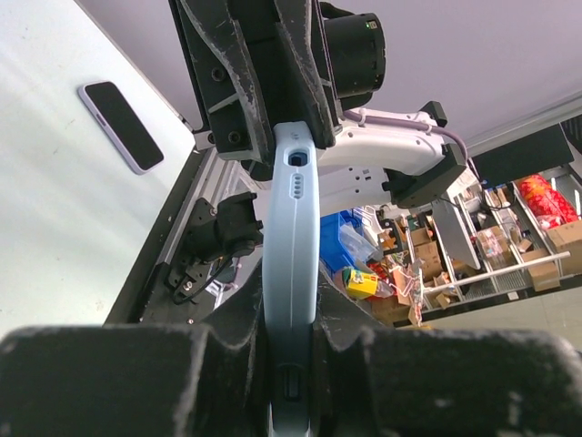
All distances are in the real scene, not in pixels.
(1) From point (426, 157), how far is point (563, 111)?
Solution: around 52.7 cm
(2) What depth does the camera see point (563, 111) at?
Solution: around 71.8 cm
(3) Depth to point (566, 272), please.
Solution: around 354.7 cm
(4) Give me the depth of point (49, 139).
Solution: around 45.0 cm
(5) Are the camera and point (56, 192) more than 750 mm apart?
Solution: no
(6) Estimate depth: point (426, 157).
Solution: around 40.7 cm
